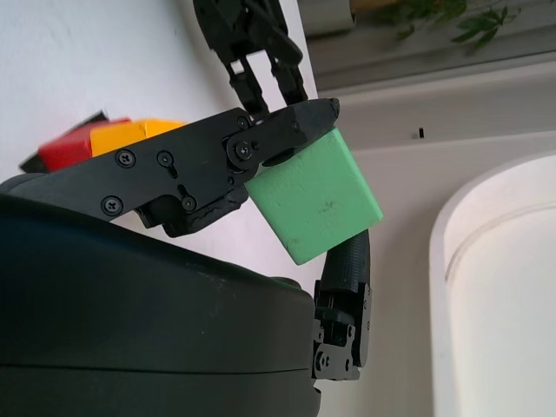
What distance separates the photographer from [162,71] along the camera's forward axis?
1.173ft

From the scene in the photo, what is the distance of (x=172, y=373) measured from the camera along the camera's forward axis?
0.200 ft

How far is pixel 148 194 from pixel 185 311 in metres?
0.030

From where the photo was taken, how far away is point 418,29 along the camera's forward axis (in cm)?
177.7

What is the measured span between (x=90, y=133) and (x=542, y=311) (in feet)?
2.710

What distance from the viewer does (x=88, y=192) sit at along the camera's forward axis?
0.228ft

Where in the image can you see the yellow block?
(143,130)

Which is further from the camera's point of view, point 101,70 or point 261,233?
point 261,233

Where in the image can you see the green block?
(313, 196)

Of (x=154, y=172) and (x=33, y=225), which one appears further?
(x=154, y=172)

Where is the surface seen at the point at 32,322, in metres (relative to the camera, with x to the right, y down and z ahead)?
(-0.035, 0.016, 0.046)

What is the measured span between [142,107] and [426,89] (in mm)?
1669

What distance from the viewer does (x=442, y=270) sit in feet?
2.220

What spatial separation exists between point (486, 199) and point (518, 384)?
425mm

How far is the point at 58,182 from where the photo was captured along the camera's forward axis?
6.6 centimetres

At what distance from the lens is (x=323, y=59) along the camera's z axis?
206.2cm

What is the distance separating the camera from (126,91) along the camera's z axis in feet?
1.039

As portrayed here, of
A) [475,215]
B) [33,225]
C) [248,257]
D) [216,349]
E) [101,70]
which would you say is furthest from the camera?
[475,215]

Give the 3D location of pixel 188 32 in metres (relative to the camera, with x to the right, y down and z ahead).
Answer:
(-0.111, -0.204, 0.391)
